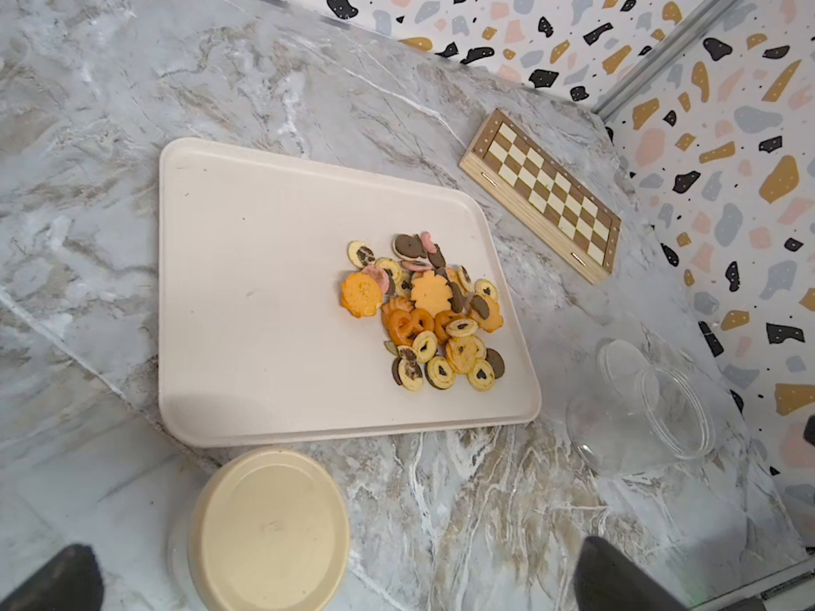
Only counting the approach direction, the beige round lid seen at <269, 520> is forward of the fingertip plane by 10.4 centimetres.
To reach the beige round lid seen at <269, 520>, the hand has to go left.
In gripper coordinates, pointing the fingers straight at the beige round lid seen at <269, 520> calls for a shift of 3.5 centimetres to the left and 11.5 centimetres down.
